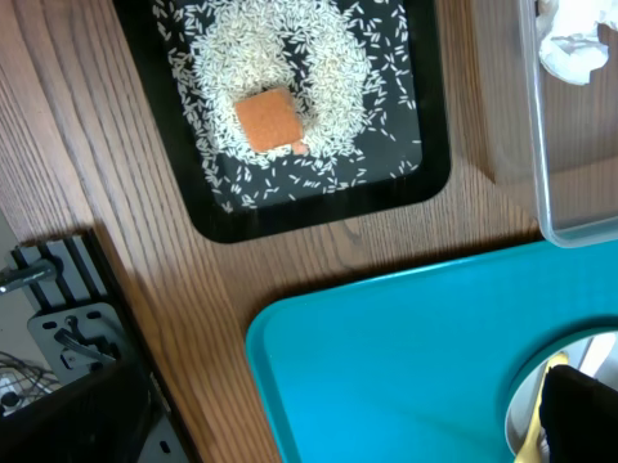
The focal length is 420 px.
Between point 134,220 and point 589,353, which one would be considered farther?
point 589,353

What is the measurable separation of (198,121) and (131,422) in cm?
24.9

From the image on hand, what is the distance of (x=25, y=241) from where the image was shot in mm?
343

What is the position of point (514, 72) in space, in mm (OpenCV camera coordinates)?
(124, -96, 242)

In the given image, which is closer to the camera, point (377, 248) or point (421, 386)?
point (377, 248)

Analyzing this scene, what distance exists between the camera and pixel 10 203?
333 millimetres

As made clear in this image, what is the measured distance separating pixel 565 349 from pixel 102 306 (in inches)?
16.20

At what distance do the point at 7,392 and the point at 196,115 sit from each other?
4.876ft

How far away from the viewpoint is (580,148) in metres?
0.322

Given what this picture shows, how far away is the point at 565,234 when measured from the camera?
0.819 ft

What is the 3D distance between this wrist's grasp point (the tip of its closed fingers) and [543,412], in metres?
0.048

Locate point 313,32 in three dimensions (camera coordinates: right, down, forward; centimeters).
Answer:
(0.4, -13.7, 28.8)

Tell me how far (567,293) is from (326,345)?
230 mm

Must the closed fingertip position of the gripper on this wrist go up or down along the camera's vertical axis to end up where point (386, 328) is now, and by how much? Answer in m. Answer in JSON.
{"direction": "down", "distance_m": 0.055}

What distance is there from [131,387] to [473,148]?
0.301 m

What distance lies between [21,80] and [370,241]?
27.6cm

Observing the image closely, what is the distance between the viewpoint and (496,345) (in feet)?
1.270

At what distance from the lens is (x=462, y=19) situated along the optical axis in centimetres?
28.9

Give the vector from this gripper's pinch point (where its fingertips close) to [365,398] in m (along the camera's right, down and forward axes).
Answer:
(0.048, 0.129, 0.310)

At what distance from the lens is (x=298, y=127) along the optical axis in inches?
11.29

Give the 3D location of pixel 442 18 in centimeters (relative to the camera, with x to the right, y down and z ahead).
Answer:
(9.5, -15.1, 28.8)

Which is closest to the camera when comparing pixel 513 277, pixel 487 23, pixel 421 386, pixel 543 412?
pixel 543 412

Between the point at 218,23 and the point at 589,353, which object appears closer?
the point at 218,23

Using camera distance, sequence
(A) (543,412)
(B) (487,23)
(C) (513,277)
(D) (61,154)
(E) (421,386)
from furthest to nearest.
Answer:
(E) (421,386) → (C) (513,277) → (D) (61,154) → (B) (487,23) → (A) (543,412)

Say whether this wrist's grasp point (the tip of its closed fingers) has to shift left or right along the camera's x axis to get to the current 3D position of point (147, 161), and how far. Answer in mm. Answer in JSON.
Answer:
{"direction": "left", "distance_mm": 127}

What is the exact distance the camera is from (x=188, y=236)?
0.345 meters

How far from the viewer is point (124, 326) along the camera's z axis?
347 millimetres
